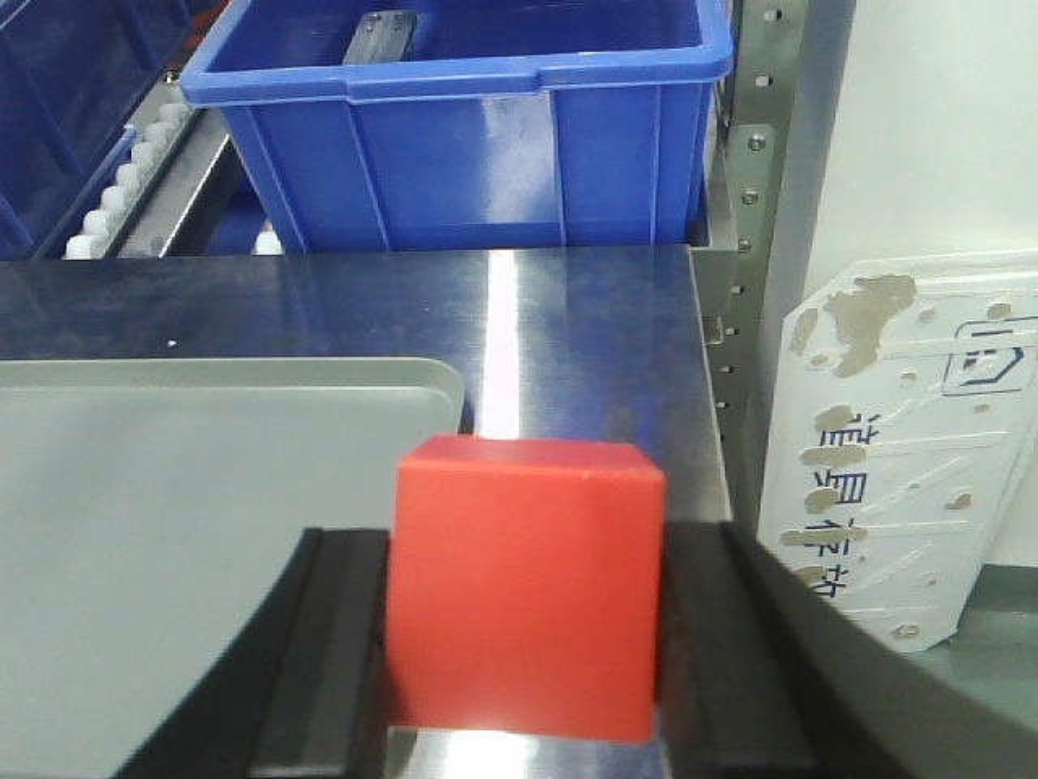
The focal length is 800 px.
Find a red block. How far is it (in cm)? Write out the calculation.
Pixel: (529, 599)
Opposite edges: (387, 580), (658, 594)
Apparent span = sqrt((658 - 387)^2 + (594 - 580)^2) = 271 px
Actual span ≈ 3.4 cm
Distance = focal length * actual span / apparent span = 800 * 3.4 / 271 = 10.0 cm
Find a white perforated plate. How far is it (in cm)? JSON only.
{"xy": [907, 453], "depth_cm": 95.0}
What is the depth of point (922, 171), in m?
0.758
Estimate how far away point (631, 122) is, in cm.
52.1
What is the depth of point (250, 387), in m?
0.481
